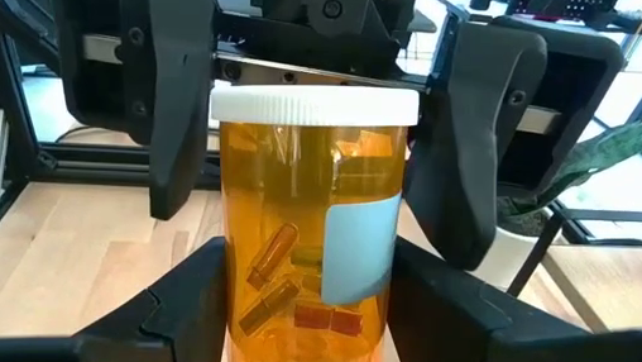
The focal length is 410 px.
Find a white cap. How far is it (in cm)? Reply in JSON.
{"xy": [283, 105], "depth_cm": 7.8}
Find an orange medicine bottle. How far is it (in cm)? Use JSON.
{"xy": [312, 137], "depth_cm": 7.8}
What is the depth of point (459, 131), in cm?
10.9
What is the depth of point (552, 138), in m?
0.133
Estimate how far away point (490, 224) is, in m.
0.096
